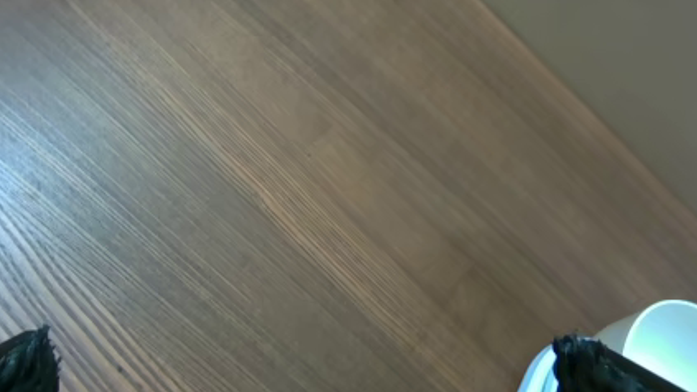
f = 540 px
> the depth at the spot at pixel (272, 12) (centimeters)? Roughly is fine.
I'd estimate 46 cm.
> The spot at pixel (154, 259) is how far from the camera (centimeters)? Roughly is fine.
The camera is 34 cm from the spot at pixel (154, 259).
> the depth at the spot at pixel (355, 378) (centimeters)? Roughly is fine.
Around 37 cm.
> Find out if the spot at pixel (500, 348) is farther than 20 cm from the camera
yes
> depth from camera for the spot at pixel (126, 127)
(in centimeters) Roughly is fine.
Estimated at 36 cm.
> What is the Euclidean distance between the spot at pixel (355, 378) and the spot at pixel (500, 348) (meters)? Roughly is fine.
That's roughly 0.13 m.
